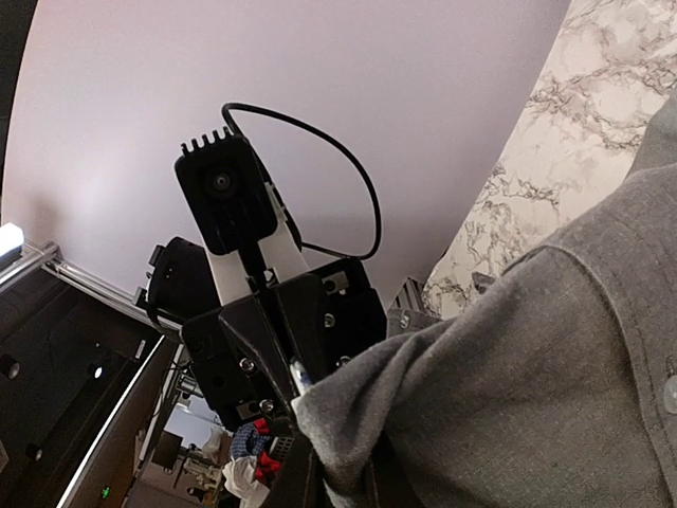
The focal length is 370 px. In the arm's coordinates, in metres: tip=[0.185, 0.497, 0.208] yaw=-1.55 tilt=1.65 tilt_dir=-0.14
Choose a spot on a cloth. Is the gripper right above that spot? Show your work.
Cloth: at (534, 394)
Where the gripper would land: (653, 486)
Error right in the image ≈ 0.035 m (measured parallel to the ground, though from here the point appears left of the landing spot)
Error up in the image ≈ -0.003 m
Image right, in the arm's axes = (cos(yaw), sin(yaw)) = (cos(-1.55), sin(-1.55)) = (0.021, -1.000)
Image up, in the arm's axes = (-sin(yaw), cos(yaw)) = (1.000, 0.021)
Move = error right × image right + error up × image up = 0.035 × (0.021, -1.000) + (-0.003) × (1.000, 0.021) = (-0.002, -0.035) m
Goal = tip + move = (0.185, 0.497) + (-0.002, -0.035) = (0.183, 0.462) m
Length of the move = √((-0.002)² + (-0.035)²) = 0.035 m
Lined up (within 0.02 m)? 0.035 ≥ 0.02, so no
